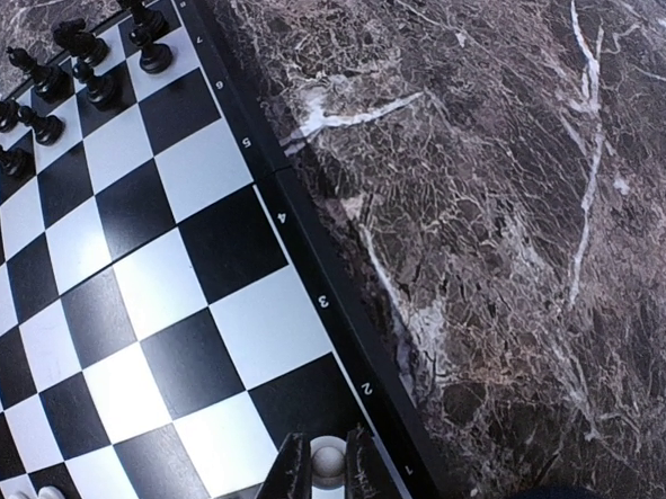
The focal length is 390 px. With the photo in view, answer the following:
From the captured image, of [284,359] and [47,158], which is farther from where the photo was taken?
[47,158]

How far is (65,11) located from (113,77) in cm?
12.8

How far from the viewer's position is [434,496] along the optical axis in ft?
0.355

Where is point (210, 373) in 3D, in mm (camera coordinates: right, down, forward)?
(-42, 42, 122)

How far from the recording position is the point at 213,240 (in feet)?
0.430

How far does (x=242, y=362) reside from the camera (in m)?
0.122

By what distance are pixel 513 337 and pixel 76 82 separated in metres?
0.231

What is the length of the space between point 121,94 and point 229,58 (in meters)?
0.053

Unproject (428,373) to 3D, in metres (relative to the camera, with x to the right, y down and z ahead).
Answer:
(0.035, 0.045, 0.132)

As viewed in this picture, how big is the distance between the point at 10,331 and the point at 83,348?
50 millimetres

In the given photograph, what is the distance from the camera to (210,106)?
0.467 feet

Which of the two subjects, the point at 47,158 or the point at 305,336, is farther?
the point at 47,158

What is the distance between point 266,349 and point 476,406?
79 mm

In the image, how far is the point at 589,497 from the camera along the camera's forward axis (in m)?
0.101

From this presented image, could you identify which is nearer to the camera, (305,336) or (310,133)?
(305,336)

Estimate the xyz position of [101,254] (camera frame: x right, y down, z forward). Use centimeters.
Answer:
(-9.1, 0.2, 13.4)

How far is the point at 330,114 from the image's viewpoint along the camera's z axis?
155mm

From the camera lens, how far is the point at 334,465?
0.078m

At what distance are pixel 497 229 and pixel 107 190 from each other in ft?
0.515

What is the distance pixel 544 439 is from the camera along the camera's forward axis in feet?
0.402

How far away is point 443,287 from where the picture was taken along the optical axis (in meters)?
0.138
